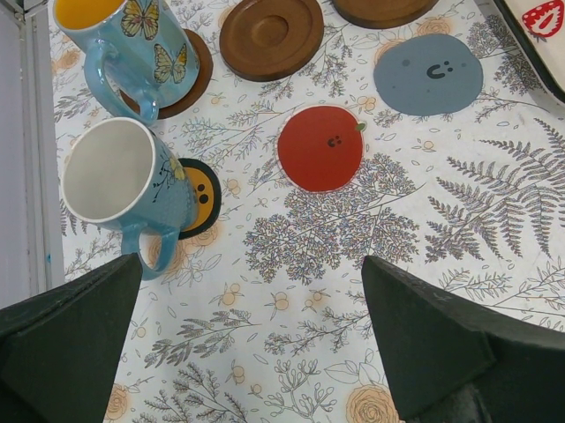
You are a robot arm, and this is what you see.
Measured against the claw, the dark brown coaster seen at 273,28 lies right.
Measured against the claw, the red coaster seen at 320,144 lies right.
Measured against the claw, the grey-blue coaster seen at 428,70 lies right.
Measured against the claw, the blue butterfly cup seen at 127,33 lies left.
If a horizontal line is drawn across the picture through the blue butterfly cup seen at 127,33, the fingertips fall below it.
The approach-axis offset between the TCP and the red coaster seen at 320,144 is 19 cm.
